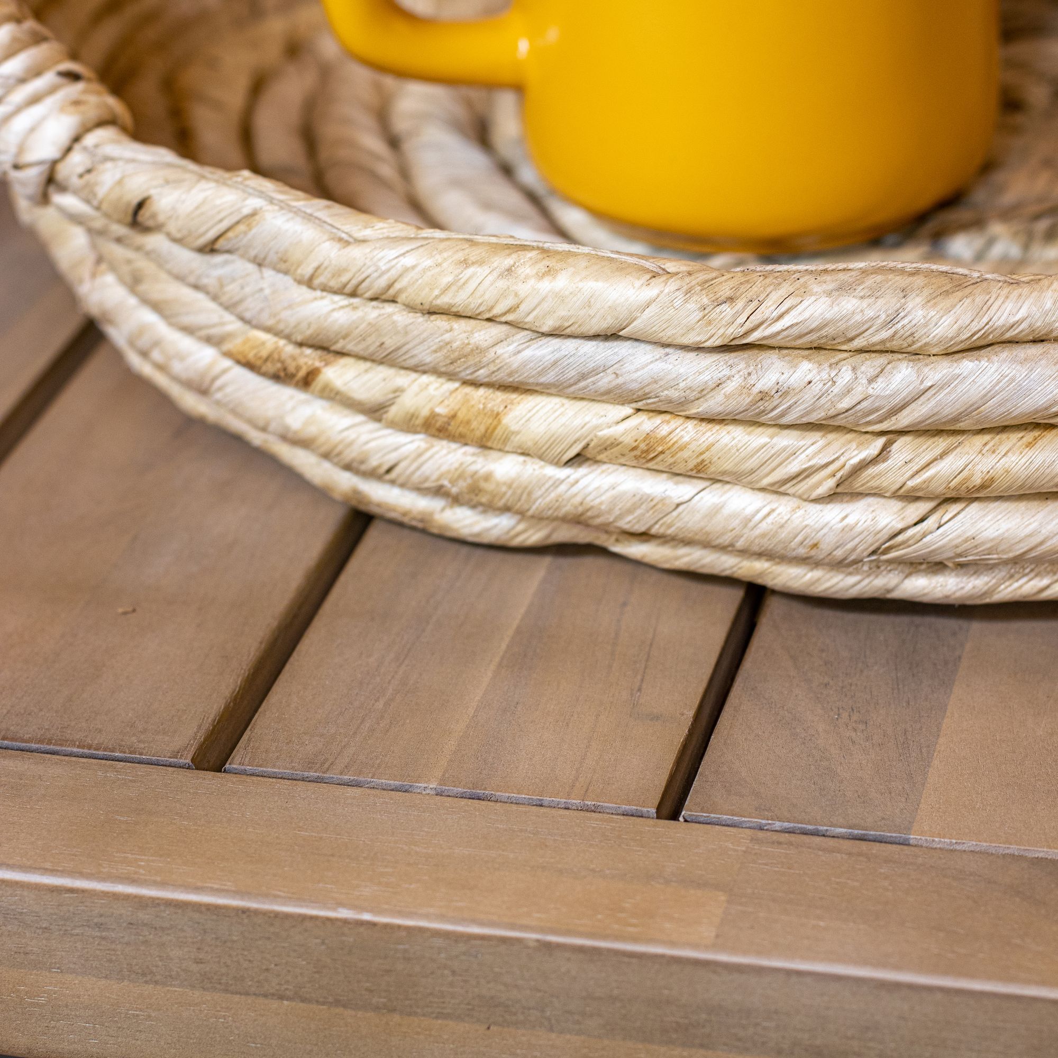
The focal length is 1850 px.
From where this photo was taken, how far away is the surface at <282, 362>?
The surface at <282, 362> sits about 0.315m away.
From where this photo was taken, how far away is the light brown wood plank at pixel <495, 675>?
The light brown wood plank at pixel <495, 675> sits about 0.297m away.
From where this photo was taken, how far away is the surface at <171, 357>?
The surface at <171, 357> sits about 0.337m away.
